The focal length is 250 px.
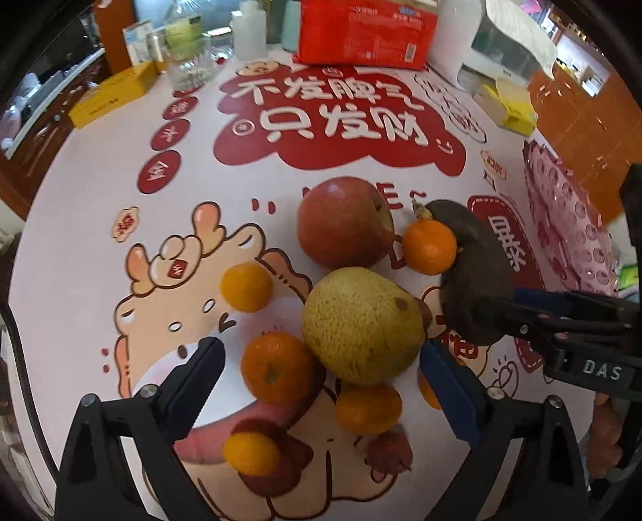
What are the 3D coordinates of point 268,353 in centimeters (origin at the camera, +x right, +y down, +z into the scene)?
(-2.7, 4.4, 12.5)

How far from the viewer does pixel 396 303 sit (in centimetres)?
10.5

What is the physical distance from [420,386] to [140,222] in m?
0.27

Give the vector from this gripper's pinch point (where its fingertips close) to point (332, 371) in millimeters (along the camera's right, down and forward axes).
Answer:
(7, 15, -14)

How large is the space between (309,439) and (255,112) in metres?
0.33

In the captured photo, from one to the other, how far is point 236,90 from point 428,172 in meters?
0.28

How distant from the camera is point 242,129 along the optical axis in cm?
23.3

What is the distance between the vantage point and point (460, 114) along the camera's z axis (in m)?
0.31

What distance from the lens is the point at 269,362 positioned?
122 millimetres

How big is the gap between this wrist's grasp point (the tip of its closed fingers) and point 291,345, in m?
0.02

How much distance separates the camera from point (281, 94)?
266 mm

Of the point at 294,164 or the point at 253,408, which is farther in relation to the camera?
the point at 294,164

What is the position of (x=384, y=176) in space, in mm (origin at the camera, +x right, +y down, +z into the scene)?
(64, -94, 225)

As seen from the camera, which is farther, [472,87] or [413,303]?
[472,87]

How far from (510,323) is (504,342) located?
101mm

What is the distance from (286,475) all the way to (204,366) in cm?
11.1

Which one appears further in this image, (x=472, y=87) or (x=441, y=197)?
(x=472, y=87)

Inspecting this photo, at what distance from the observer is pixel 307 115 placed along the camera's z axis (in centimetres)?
25.0

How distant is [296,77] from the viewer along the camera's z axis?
0.948ft

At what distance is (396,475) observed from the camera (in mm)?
131

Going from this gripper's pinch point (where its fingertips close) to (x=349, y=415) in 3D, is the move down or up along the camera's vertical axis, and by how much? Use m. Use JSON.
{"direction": "down", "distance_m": 0.046}

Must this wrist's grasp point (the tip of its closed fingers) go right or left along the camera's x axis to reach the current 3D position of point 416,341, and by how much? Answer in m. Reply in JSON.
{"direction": "right", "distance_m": 0.046}

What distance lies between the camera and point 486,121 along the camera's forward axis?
32.2 centimetres

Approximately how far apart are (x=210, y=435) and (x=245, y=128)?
293 millimetres

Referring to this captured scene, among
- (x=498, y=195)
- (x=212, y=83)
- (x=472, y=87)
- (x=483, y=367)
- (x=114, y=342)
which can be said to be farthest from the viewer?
(x=472, y=87)

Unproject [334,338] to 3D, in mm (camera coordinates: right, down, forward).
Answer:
(7, 30, 108)

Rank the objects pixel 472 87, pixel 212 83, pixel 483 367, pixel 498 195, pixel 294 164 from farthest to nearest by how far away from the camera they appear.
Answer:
pixel 472 87, pixel 212 83, pixel 498 195, pixel 294 164, pixel 483 367
